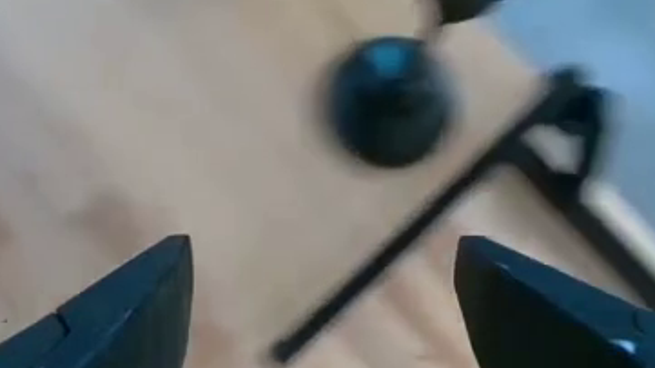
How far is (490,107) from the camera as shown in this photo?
0.316 m

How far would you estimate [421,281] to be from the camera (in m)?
0.461

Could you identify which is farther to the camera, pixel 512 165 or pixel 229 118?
pixel 512 165

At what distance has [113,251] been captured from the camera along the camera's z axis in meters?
0.447

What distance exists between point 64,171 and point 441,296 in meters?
0.310

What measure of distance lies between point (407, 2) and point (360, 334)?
0.829 feet

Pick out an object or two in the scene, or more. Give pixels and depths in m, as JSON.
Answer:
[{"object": "holder", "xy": [392, 100], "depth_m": 0.301}]

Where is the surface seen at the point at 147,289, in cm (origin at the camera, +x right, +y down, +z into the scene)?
(-2.5, 1.4, 8.0)

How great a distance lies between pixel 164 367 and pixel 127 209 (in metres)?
0.389

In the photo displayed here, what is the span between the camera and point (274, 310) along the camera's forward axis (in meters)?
0.303

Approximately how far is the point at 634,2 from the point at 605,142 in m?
1.072

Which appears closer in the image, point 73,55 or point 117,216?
point 73,55

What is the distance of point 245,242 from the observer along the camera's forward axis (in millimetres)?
305

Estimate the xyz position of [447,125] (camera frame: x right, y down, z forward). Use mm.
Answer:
(62, -31, 312)

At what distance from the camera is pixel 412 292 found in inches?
18.10

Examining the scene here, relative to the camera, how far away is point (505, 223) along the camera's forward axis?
466 mm

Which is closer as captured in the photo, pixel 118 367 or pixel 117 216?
pixel 118 367

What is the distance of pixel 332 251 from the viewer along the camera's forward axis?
0.306 metres
